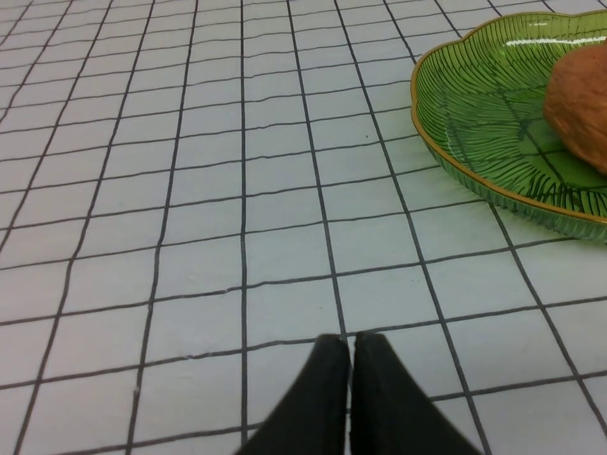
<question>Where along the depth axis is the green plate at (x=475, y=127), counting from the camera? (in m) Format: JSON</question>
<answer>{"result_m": 0.381}</answer>
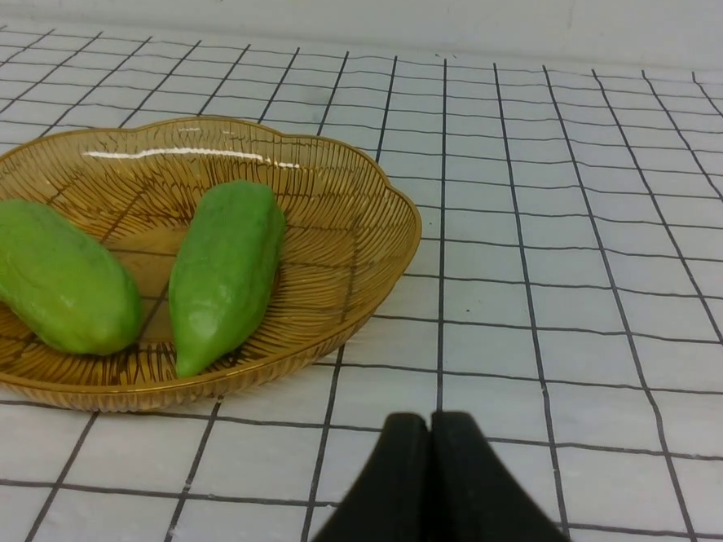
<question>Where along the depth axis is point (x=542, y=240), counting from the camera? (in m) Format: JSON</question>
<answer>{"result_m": 0.458}</answer>
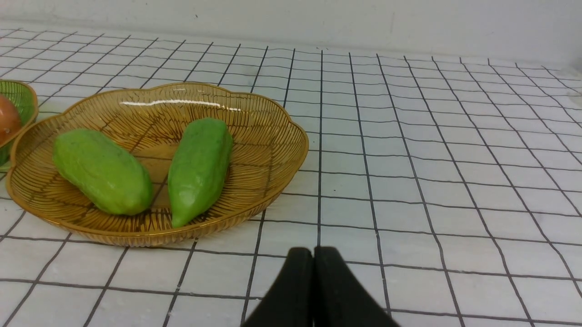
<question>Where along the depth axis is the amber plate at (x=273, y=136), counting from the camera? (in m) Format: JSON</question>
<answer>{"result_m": 0.441}</answer>
